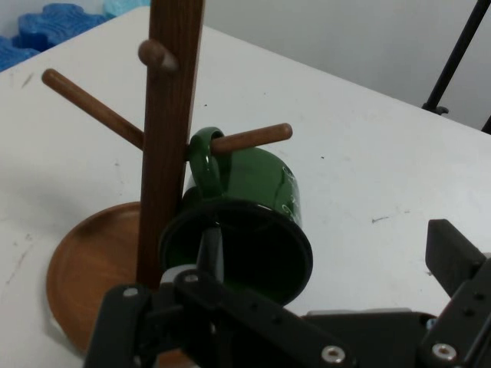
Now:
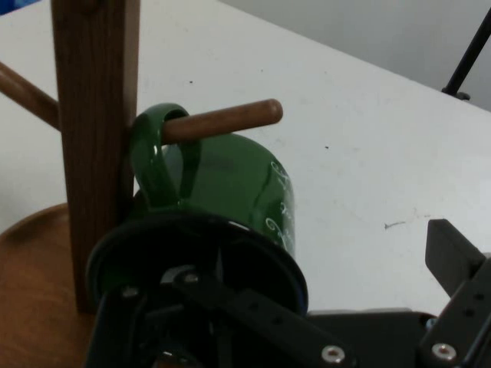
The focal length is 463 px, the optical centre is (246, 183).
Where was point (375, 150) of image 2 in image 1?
[363, 159]
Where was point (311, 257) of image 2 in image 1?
[313, 246]
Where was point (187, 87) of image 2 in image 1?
[203, 110]
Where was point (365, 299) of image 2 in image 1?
[357, 277]
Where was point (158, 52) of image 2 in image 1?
hidden
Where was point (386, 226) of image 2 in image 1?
[373, 221]
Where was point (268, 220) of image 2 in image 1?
[283, 206]
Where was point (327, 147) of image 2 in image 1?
[322, 157]
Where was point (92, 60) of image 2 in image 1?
[170, 102]
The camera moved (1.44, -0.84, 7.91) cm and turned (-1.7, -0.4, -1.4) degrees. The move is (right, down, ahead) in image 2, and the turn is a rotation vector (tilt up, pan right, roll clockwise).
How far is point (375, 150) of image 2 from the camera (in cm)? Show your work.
Same point in image 1: (363, 159)
Lens distortion: small
Without the rotation = (363, 159) rotated by (1.7, 0.4, 1.4) degrees = (367, 148)
Shift in x = 367 - 375 = -8 px, too small to triangulate
Depth ≈ 44.6 cm
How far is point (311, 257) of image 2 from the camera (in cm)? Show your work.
Same point in image 1: (313, 246)
Lens distortion: small
Without the rotation = (313, 246) rotated by (1.7, 0.4, 1.4) degrees = (315, 234)
Shift in y = 234 - 257 = -23 px
Pixels from centre = 234 - 183 = 51 px
Depth = (focal length × move down - pixels from centre × move ahead) / shift = (463 × (-0.84) - 51 × 7.91) / (-23) = (-388.92 - 403.41) / (-23) = -792.33 / (-23) = 34.4 cm
